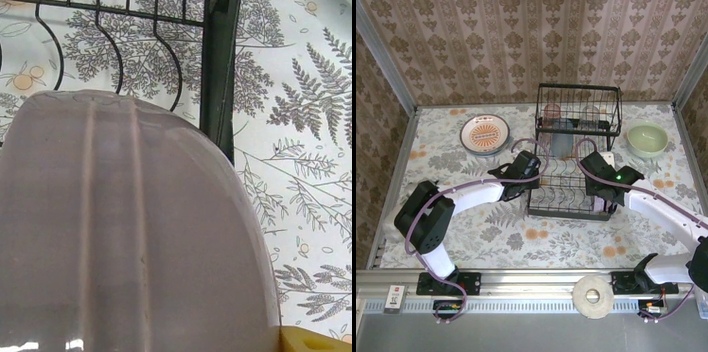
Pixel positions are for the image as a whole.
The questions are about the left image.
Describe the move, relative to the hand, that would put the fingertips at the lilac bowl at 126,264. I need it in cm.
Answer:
0.5 left / 3.5 up / 1.4 back
